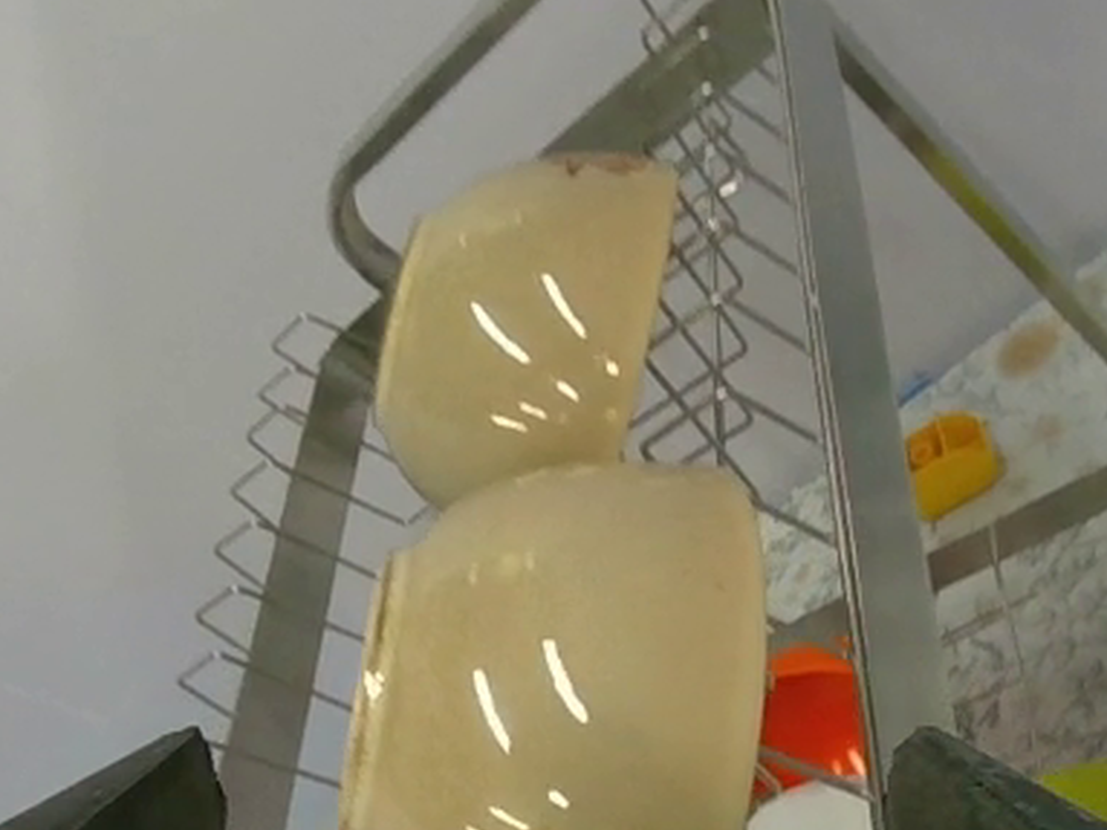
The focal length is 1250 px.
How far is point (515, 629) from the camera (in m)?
0.215
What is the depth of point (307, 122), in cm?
65.6
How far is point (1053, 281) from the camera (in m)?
0.494
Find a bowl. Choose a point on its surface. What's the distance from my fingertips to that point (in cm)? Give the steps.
Where the fingertips would meet: pixel (551, 758), depth ≈ 14.9 cm
Bowl: pixel (550, 747), depth ≈ 20.6 cm
Ahead = object depth − fingertip depth = 20.6 − 14.9 = 5.7 cm
Right of the fingertips ≈ 0.0 cm
Down from the fingertips ≈ 0.5 cm
Distance = √(ahead² + right² + down²) = √(5.7² + 0.0² + 0.5²) = 5.7 cm
